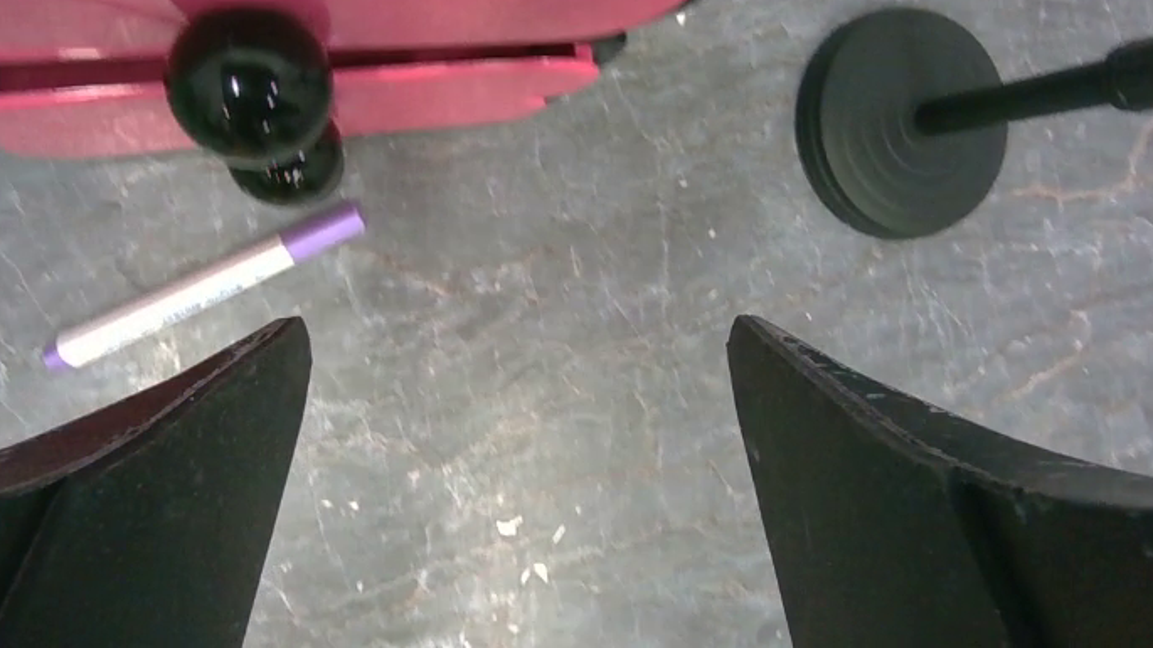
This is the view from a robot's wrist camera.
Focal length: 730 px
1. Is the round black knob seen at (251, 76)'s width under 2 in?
Yep
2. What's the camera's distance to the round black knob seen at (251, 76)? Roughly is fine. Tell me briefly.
The round black knob seen at (251, 76) appears at a camera distance of 13 cm.
